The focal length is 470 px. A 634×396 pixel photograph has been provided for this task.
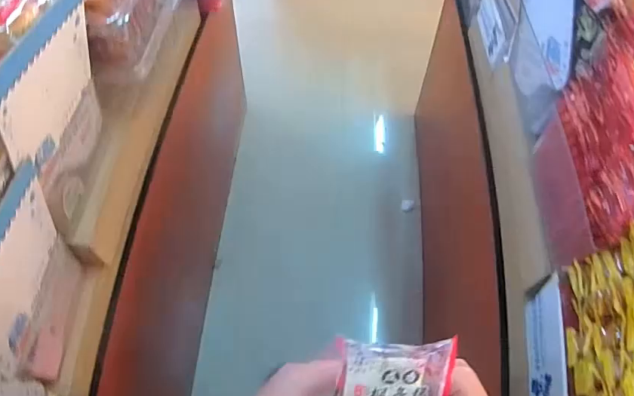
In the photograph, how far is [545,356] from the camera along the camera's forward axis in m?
0.627

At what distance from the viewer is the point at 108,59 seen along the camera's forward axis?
673 millimetres

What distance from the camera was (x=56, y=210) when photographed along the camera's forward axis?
63.9 centimetres

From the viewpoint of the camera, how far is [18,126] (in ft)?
1.533

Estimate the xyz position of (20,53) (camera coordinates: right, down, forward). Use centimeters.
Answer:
(-33.7, -15.1, 42.8)

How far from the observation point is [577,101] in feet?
2.012

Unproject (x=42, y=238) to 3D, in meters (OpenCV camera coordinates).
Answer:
(-0.392, 0.073, 0.586)

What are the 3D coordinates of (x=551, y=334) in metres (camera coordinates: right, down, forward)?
(0.350, 0.219, 0.617)

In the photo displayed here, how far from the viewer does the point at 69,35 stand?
550mm

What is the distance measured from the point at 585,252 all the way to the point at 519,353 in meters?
0.254

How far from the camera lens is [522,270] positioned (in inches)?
30.62

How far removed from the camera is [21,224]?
506 mm

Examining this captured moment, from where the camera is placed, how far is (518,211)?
82.6 cm
